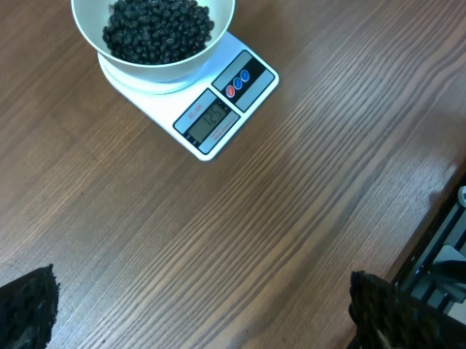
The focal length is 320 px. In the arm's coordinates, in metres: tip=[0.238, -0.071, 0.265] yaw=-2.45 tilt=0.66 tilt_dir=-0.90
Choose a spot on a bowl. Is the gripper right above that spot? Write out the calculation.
Bowl: at (153, 72)
Where the gripper would land: (205, 252)
Gap right in the picture ≈ -0.053 m
Gap up in the picture ≈ 0.179 m
Picture right, in the arm's axes = (cos(yaw), sin(yaw)) = (cos(-2.45), sin(-2.45)) = (-0.770, -0.638)
Picture up, in the arm's axes = (-sin(yaw), cos(yaw)) = (0.638, -0.770)
Move = gap right × picture right + gap up × picture up = -0.053 × (-0.770, -0.638) + 0.179 × (0.638, -0.770) = (0.155, -0.104) m
Target = tip + move = (0.238, -0.071) + (0.155, -0.104) = (0.393, -0.175) m
Length of the move = √(0.155² + (-0.104)²) = 0.187 m
Lined up (within 0.02 m)? 0.187 ≥ 0.02, so no
